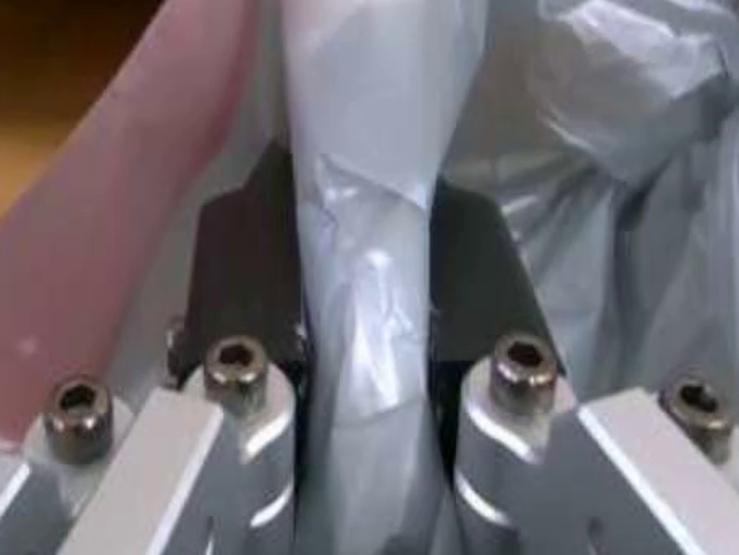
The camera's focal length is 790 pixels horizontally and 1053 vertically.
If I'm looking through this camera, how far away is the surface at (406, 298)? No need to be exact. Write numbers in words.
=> four inches
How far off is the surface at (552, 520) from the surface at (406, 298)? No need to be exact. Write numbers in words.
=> one inch
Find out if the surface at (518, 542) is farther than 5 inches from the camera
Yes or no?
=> no
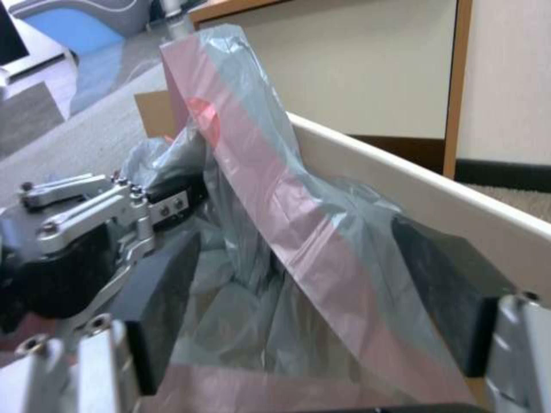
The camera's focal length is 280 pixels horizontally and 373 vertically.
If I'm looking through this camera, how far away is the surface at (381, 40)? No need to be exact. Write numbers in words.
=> fourteen inches
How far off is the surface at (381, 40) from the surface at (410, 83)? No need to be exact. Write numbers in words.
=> two inches
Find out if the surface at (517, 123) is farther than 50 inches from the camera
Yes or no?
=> no
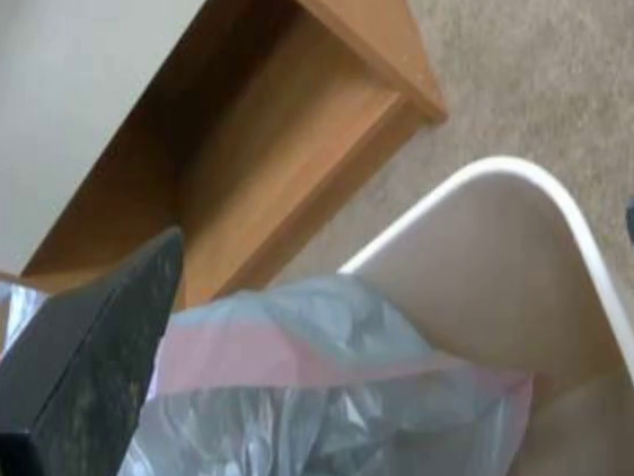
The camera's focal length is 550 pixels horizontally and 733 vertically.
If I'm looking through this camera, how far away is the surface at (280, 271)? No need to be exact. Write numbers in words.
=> thirty inches
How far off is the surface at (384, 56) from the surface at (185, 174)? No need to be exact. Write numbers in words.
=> sixteen inches
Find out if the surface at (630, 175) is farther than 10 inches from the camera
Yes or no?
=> yes
